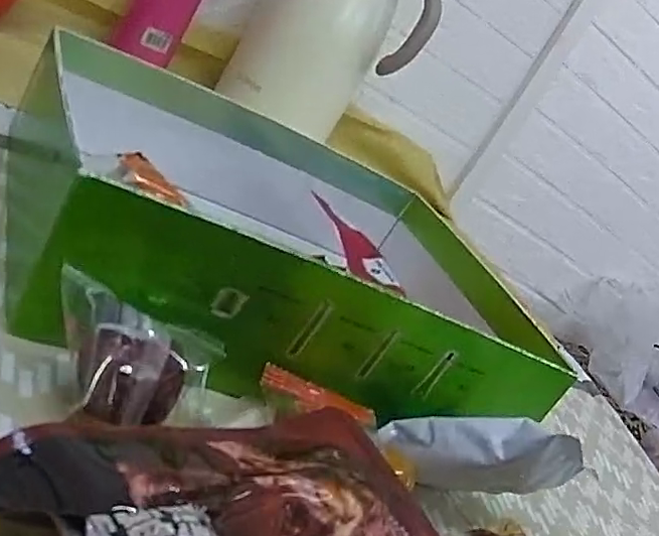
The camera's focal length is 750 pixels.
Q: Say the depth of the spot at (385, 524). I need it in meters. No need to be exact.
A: 0.24 m.
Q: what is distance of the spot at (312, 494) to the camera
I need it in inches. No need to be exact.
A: 9 in.
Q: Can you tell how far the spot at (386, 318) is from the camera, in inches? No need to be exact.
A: 12 in.
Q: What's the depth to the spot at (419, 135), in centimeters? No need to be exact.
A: 98 cm.
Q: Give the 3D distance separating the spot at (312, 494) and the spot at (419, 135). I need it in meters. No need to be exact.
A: 0.80 m.
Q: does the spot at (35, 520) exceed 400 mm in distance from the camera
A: No.
